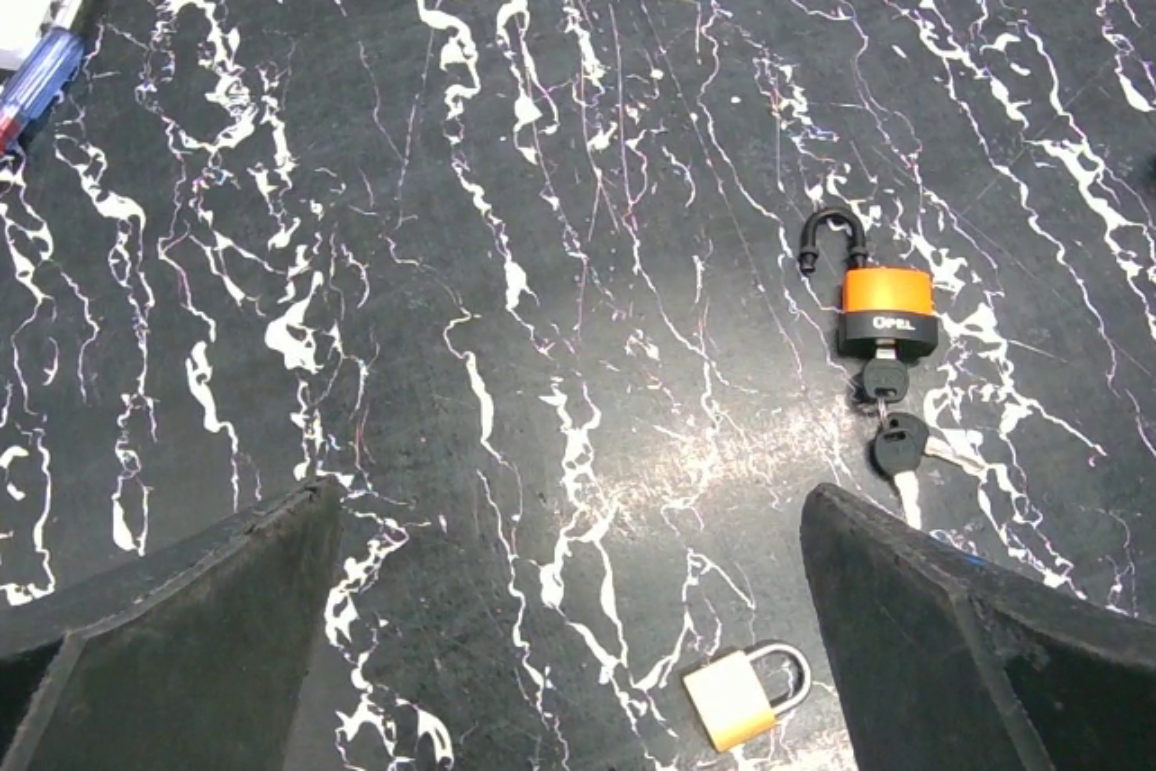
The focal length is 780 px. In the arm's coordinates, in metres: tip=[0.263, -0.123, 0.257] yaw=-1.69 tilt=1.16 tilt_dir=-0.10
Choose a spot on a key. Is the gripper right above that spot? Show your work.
Key: at (885, 382)
Where the gripper would land: (592, 582)
Gap right in the picture ≈ 0.146 m
Gap up in the picture ≈ 0.096 m
Picture right, in the arm's axes = (cos(yaw), sin(yaw)) = (cos(-1.69), sin(-1.69)) = (-0.119, -0.993)
Picture up, in the arm's axes = (-sin(yaw), cos(yaw)) = (0.993, -0.119)
Move = gap right × picture right + gap up × picture up = 0.146 × (-0.119, -0.993) + 0.096 × (0.993, -0.119) = (0.078, -0.156) m
New position = tip + move = (0.263, -0.123) + (0.078, -0.156) = (0.341, -0.279) m
Length of the move = √(0.078² + (-0.156)²) = 0.174 m
Lined up (within 0.02 m)? 0.174 ≥ 0.02, so no
